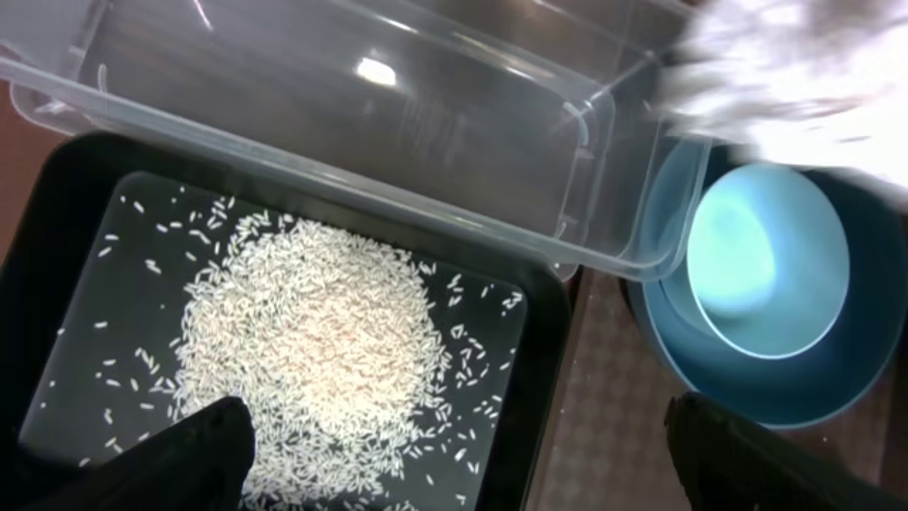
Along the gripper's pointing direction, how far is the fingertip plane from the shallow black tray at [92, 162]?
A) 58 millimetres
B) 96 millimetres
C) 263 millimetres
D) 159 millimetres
D) 159 millimetres
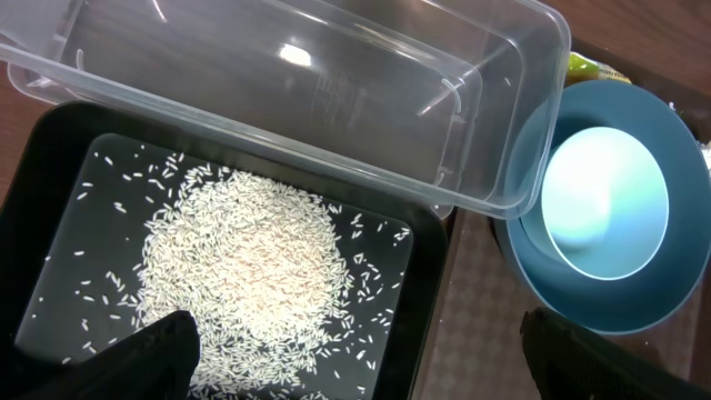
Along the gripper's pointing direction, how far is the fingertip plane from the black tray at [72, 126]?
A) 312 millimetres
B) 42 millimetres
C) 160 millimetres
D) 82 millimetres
C) 160 millimetres
